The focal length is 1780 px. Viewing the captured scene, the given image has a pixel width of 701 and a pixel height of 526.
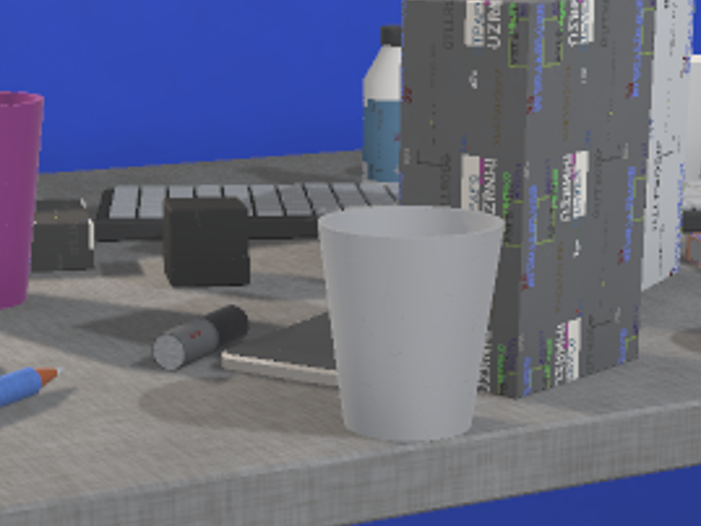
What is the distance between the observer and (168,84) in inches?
57.58

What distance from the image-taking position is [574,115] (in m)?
0.775

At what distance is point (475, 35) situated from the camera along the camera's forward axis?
75.9cm

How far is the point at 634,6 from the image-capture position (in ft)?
2.618

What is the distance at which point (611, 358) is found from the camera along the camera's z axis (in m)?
0.825

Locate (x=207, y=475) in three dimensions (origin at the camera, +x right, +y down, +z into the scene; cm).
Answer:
(-5.4, 8.0, 66.6)

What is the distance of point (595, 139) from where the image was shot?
0.790 meters

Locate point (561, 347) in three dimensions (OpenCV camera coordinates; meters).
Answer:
(0.093, 0.038, 0.793)

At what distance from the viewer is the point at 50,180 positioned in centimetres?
138.5

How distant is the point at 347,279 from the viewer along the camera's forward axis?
70.0 cm

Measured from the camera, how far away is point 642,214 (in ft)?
2.715
